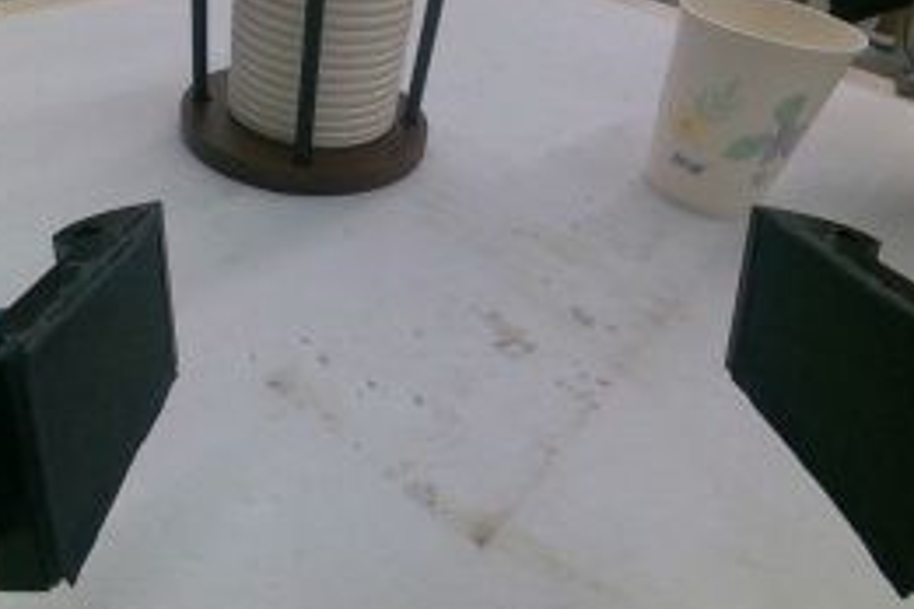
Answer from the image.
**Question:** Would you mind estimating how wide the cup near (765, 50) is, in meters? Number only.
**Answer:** 0.058

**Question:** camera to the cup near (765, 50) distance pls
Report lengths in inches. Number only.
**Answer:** 11.0

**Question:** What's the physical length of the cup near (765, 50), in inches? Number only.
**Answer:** 3.8

